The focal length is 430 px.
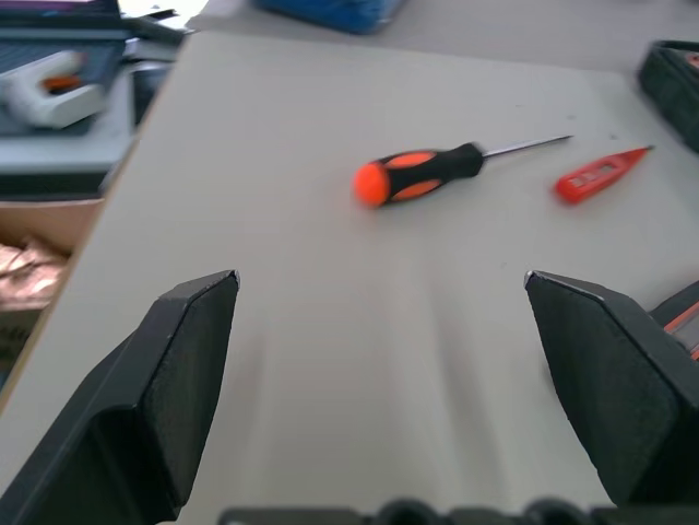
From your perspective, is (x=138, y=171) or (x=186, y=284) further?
(x=138, y=171)

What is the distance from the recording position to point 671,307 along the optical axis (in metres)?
0.18

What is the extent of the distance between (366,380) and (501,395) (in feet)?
0.17

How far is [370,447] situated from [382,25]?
0.36m

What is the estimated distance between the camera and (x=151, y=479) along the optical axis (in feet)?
0.21

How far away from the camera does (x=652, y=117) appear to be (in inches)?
12.77

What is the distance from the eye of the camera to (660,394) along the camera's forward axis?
60 millimetres

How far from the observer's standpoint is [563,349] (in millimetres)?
86

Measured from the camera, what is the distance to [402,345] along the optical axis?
0.17 metres

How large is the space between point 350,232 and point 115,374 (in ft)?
0.52

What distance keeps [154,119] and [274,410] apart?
0.20 meters

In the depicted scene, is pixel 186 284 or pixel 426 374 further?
pixel 426 374

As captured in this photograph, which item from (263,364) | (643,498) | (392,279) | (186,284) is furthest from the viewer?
(392,279)

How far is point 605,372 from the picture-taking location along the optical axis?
7.2 centimetres

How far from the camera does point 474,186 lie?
9.74 inches

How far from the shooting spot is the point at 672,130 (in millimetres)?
314

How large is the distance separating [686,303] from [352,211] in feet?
0.51

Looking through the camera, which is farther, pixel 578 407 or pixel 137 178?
pixel 137 178

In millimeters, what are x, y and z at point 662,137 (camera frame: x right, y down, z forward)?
(229, -94, 307)

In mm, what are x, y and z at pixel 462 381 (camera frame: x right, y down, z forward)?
(44, 44, 165)

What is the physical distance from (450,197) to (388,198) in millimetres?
40

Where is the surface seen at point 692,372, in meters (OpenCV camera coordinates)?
(0.049, 0.015, 0.060)

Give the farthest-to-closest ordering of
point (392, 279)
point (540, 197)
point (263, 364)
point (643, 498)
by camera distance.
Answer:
point (540, 197) > point (392, 279) > point (263, 364) > point (643, 498)
